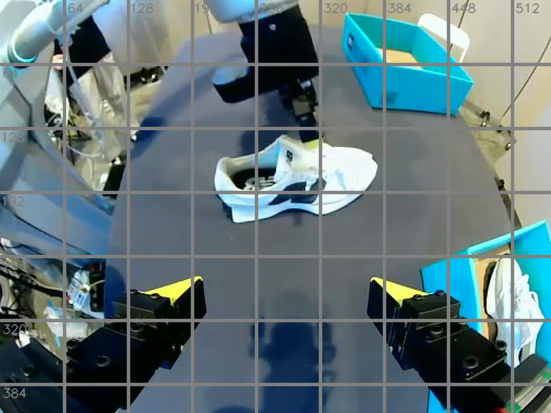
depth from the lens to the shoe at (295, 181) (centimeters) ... 34.4
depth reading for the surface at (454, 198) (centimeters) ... 40.2
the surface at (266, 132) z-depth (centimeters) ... 50.1
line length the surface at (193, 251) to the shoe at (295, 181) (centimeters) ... 22.6
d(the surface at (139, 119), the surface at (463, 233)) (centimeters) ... 225.1
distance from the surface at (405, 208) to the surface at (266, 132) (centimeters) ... 34.1
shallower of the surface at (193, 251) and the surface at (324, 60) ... surface at (193, 251)
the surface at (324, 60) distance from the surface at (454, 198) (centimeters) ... 56.2
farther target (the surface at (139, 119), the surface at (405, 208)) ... surface at (139, 119)
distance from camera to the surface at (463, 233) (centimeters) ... 36.9
